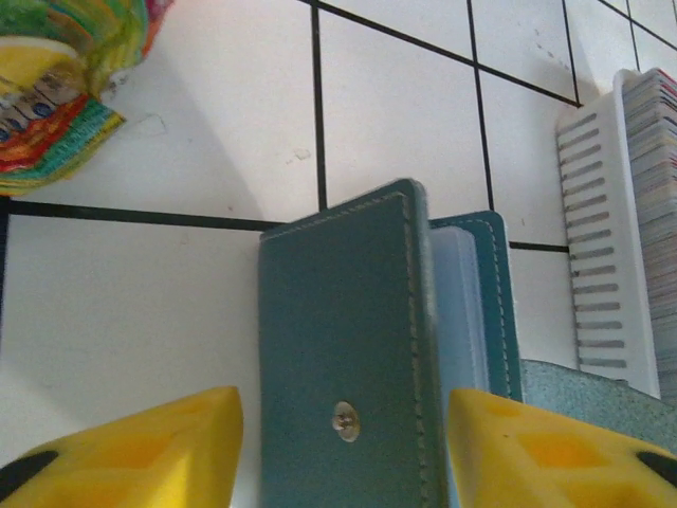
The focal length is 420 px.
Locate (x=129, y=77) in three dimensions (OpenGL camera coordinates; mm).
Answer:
(-67, 58, -134)

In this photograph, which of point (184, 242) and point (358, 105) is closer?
point (184, 242)

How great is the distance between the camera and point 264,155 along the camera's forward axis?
0.506ft

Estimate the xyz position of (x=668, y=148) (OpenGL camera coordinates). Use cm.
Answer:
(16.4, 5.3, -20.4)

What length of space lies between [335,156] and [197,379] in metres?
0.099

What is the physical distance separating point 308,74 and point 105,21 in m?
0.086

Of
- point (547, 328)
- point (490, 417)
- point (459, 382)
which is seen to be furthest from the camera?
point (547, 328)

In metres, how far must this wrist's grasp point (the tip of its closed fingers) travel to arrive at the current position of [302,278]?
0.039

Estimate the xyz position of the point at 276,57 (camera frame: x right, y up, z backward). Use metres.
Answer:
(-0.023, 0.078, -0.163)

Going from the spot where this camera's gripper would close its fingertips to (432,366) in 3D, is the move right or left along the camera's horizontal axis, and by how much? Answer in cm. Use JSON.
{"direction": "right", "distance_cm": 1.7}

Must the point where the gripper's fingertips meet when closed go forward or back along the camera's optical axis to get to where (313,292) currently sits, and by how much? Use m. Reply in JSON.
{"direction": "forward", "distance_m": 0.020}

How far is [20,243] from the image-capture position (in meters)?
0.113

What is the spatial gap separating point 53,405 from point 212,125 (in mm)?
98

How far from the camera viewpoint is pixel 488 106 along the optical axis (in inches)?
8.94

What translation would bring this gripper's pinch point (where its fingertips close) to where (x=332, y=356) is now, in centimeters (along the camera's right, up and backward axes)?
(-0.2, 0.9, -1.0)

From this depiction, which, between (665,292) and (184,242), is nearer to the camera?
(184,242)

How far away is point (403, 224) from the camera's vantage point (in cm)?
8.8

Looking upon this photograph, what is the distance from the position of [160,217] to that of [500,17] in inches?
9.12

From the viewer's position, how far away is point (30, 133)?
93mm

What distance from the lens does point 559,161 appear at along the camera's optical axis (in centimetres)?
25.4

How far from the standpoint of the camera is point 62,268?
4.60 inches

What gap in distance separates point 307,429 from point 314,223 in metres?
0.055

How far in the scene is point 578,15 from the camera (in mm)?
297

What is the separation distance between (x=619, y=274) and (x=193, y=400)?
0.713ft

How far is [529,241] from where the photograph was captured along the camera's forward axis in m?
0.227

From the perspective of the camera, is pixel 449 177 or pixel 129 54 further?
pixel 449 177

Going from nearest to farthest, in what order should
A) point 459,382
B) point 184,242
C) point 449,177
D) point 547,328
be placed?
point 459,382
point 184,242
point 449,177
point 547,328
